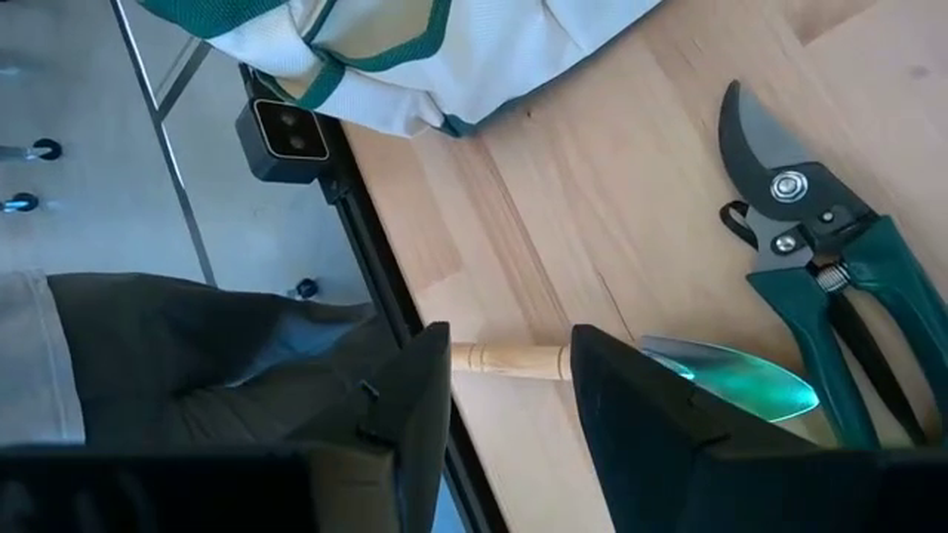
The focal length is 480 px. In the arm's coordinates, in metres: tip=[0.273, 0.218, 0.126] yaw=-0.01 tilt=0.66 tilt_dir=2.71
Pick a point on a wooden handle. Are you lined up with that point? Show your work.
Wooden handle: pixel (510, 357)
Spot straight below the gripper: (667, 278)
Gap right in the picture ≈ -0.071 m
Gap up in the picture ≈ -0.045 m
Picture right, in the arm's axes = (cos(yaw), sin(yaw)) = (cos(-0.01), sin(-0.01)) = (1.000, -0.010)
Picture up, in the arm's axes = (-sin(yaw), cos(yaw)) = (0.010, 1.000)
Move = gap right × picture right + gap up × picture up = -0.071 × (1.000, -0.010) + (-0.045) × (0.010, 1.000) = (-0.071, -0.044) m
Goal = tip + move = (0.273, 0.218) + (-0.071, -0.044) = (0.202, 0.174) m
Length of the move = √((-0.071)² + (-0.044)²) = 0.084 m
Lined up (within 0.02 m)? 0.084 ≥ 0.02, so no
